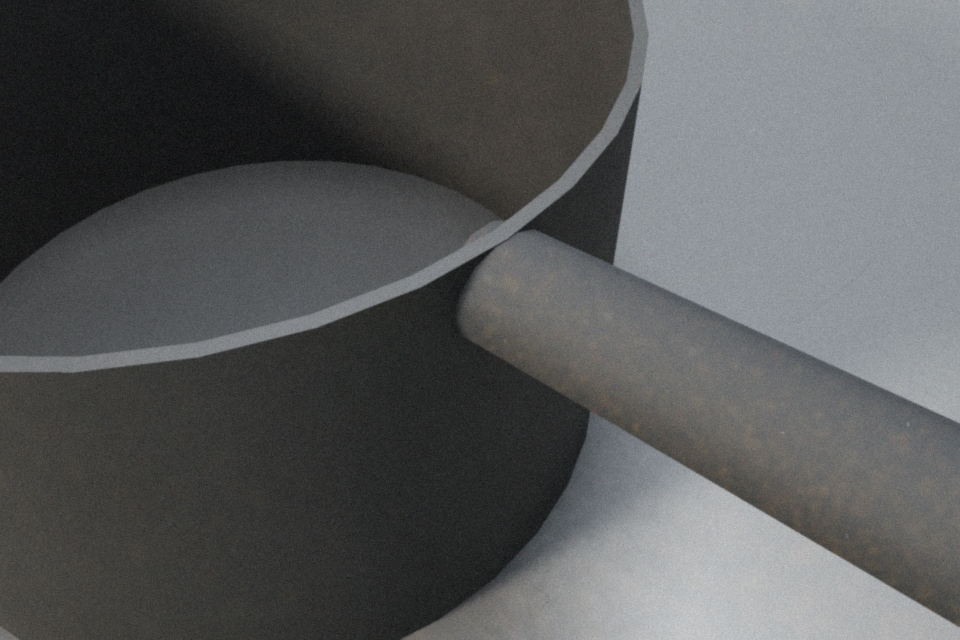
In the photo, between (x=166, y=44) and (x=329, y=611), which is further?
(x=166, y=44)

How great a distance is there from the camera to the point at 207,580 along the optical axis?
0.191 m

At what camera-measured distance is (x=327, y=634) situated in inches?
8.60

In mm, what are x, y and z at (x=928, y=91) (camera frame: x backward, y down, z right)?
(-388, -90, 176)

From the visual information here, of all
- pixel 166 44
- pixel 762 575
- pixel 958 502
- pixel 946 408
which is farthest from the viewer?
pixel 166 44

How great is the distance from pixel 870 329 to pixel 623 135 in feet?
0.498

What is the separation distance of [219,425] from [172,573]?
0.155ft

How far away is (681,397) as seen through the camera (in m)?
0.133

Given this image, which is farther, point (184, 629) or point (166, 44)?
point (166, 44)

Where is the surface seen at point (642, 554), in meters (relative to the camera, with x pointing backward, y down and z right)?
(-0.250, 0.059, 0.041)

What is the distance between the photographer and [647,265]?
0.322 m

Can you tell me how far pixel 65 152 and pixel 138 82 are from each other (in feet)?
0.106

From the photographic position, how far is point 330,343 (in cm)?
15.1

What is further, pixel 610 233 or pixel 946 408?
pixel 946 408

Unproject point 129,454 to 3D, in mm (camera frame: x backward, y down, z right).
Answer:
(-158, 21, -56)

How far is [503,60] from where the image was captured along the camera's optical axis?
29.1 centimetres

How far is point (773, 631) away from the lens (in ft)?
0.772

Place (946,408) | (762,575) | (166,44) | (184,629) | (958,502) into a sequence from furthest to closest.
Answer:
(166,44)
(946,408)
(762,575)
(184,629)
(958,502)

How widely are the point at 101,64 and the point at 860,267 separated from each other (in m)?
0.250

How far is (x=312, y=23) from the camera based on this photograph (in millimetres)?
317

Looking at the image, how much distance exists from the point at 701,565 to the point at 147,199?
0.220 metres

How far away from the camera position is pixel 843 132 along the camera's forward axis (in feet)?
1.215

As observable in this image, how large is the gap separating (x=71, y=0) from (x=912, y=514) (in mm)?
273
